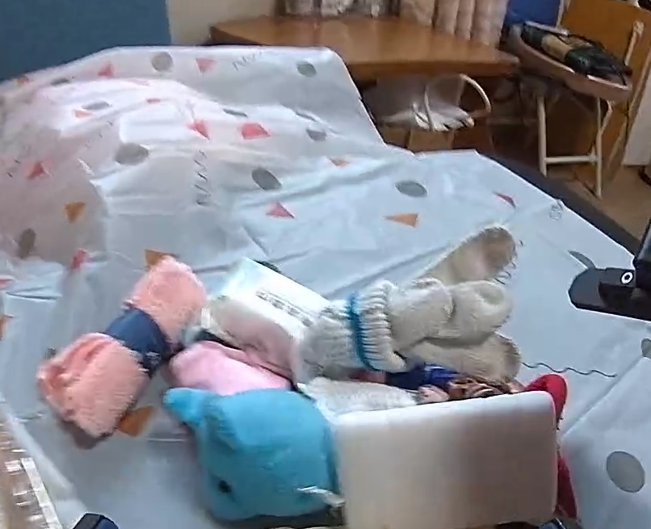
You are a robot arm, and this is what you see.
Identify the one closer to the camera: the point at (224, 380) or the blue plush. blue plush
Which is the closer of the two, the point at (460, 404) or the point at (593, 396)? point at (460, 404)
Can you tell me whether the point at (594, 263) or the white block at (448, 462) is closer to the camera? white block at (448, 462)
